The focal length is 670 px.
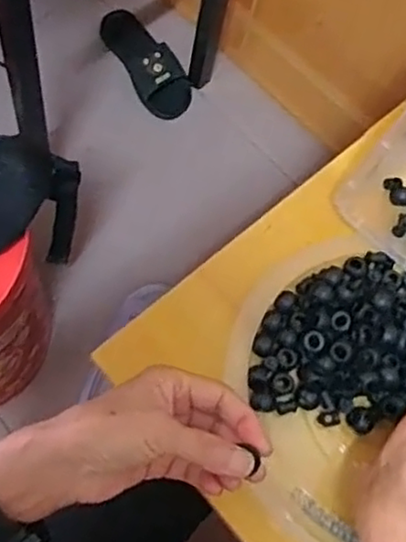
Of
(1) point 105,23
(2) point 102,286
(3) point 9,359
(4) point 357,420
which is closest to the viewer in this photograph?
(4) point 357,420

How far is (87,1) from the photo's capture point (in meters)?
1.198

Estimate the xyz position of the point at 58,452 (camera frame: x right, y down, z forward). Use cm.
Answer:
(-7.8, 9.7, 36.0)

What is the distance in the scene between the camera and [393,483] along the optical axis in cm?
40.4

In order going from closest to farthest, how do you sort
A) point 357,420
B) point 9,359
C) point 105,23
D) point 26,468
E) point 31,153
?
point 26,468
point 357,420
point 31,153
point 9,359
point 105,23

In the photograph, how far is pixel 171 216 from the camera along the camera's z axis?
43.51 inches

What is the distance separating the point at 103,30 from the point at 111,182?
1.039 feet

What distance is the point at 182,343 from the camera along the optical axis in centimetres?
47.2

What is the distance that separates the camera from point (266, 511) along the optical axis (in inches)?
18.21

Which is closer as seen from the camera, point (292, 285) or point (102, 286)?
point (292, 285)

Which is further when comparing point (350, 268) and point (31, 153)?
point (31, 153)

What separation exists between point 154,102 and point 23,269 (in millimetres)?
553

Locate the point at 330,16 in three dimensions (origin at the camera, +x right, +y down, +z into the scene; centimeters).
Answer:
(18.0, -36.2, 94.7)

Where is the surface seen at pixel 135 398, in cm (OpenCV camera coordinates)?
(-4.0, 7.3, 38.9)

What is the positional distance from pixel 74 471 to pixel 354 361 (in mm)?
214

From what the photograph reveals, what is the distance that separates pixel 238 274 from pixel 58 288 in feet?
1.825

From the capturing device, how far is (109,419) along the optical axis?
1.199 ft

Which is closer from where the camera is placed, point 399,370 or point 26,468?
point 26,468

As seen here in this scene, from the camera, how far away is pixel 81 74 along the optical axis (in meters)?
1.121

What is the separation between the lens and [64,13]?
3.826 feet

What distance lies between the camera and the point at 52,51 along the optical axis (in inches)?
43.76

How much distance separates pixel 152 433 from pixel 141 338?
0.117 meters

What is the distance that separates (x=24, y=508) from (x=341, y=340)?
24.3 cm
